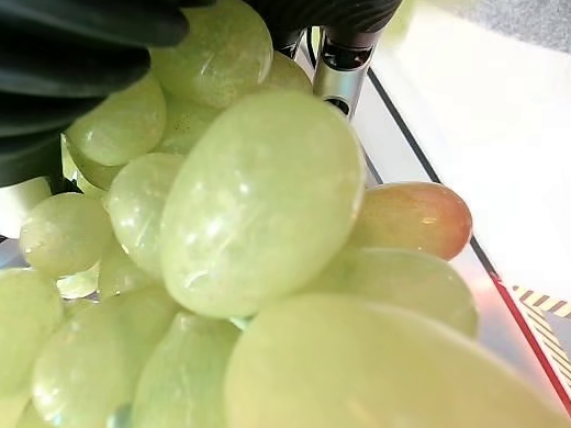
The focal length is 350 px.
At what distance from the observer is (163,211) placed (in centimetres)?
6.0

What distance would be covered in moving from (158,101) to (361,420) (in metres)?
0.06

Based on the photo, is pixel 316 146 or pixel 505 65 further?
pixel 505 65

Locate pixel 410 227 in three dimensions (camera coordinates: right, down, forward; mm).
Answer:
(24, 3, 70)

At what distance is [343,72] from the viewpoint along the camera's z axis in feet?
0.41

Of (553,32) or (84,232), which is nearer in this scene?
(84,232)

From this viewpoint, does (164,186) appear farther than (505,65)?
No

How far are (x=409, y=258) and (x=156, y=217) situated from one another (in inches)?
1.83

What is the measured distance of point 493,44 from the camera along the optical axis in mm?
1054

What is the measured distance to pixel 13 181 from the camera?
0.06m

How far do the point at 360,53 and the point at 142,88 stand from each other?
3.54 inches

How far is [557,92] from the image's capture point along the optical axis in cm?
98.2

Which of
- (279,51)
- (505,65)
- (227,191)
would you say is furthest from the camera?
(505,65)

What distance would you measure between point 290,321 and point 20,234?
0.05 metres

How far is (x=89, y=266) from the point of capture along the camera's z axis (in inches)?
2.61

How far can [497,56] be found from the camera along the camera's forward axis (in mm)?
1063

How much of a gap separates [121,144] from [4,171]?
19mm

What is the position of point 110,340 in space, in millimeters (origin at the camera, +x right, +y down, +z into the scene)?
(-30, 22, 57)

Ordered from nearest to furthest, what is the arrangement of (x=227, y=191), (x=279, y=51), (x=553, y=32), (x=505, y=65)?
1. (x=227, y=191)
2. (x=279, y=51)
3. (x=553, y=32)
4. (x=505, y=65)

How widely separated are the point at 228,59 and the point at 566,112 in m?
1.20

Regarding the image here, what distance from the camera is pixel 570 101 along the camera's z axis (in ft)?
3.18

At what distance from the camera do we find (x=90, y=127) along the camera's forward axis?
0.06m

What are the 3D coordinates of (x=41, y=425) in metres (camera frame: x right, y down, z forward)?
(-0.039, 0.034, 0.052)
